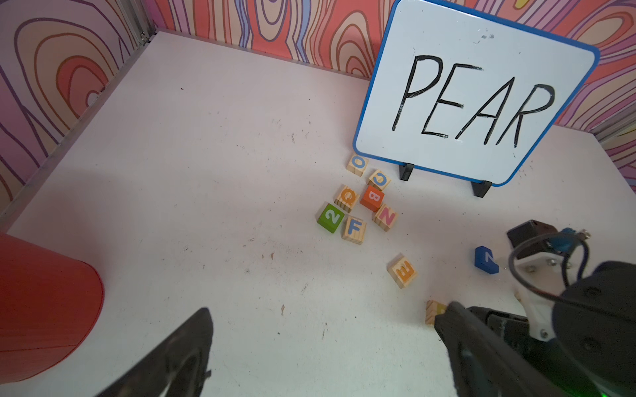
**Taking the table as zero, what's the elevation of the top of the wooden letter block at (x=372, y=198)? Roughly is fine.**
Its top is 15mm up.

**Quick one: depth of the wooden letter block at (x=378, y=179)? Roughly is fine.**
Estimated at 378mm.

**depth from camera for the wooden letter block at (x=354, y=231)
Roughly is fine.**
Approximately 325mm.

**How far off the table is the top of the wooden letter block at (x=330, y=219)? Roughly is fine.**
It reaches 16mm.

